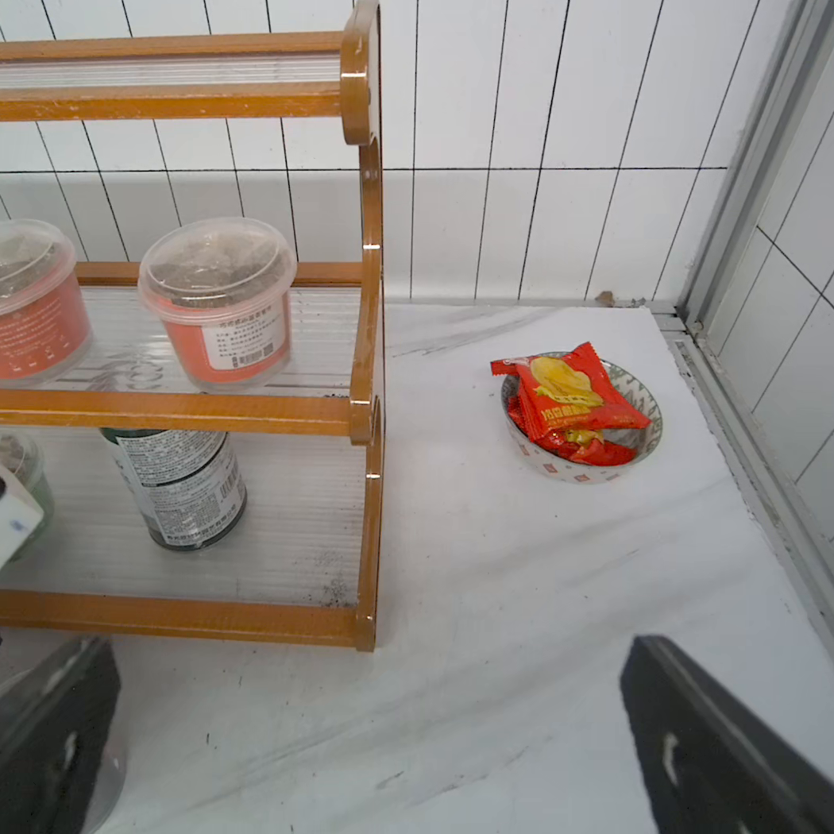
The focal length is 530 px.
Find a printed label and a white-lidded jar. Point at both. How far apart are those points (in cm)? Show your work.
Printed label: pixel (244, 341), depth ≈ 27.0 cm
White-lidded jar: pixel (218, 268), depth ≈ 26.7 cm
Difference across the image ≈ 3.6 cm
Depth difference = 27.0 − 26.7 = 0.3 cm
Distance = √(difference across the image² + depth difference²) = √(3.6² + 0.3²) = 3.6 cm
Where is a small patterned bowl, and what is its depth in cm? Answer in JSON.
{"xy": [641, 441], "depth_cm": 39.9}
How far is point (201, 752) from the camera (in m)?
0.30
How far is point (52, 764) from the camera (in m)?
0.08
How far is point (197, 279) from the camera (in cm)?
26.1
